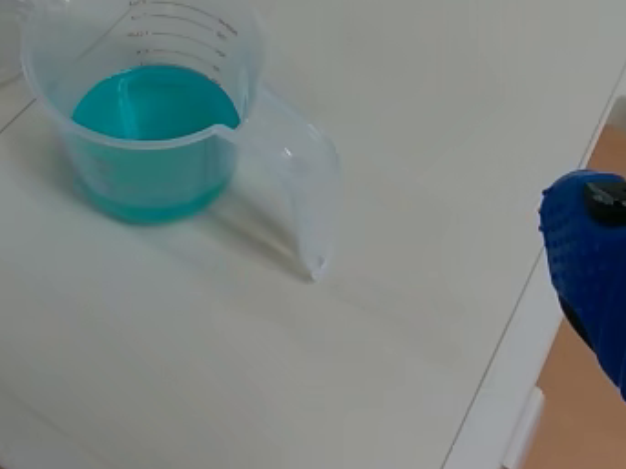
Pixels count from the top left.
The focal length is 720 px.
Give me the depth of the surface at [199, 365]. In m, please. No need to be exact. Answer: ~0.31 m
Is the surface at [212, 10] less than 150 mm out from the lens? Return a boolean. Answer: false
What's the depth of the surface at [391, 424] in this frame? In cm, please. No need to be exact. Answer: ~31 cm
